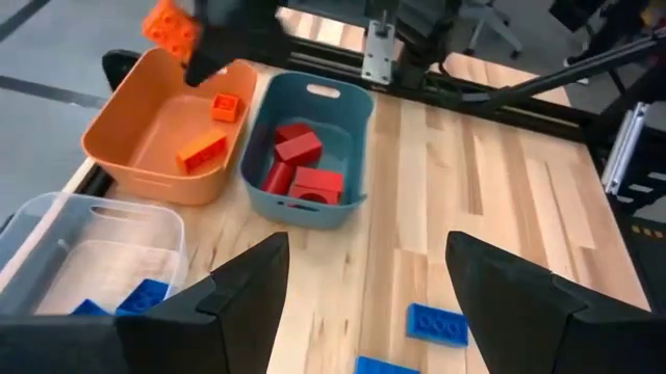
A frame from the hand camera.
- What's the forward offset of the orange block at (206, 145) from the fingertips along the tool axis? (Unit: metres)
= 0.320
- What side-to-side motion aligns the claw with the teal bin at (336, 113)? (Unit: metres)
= 0.011 left
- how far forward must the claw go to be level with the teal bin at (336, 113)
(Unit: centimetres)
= 41.5
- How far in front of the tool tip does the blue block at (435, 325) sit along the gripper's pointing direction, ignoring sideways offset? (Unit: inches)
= 7.8
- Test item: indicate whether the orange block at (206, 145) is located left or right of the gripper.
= left
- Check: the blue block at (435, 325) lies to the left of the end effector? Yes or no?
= no
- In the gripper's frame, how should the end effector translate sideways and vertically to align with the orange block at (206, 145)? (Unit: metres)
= 0.174 left / 0.037 down
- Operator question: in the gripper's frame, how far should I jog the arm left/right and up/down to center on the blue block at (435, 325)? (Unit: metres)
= 0.097 right / 0.208 down
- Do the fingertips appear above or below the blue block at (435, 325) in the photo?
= above
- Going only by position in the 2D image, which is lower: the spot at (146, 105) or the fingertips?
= the fingertips
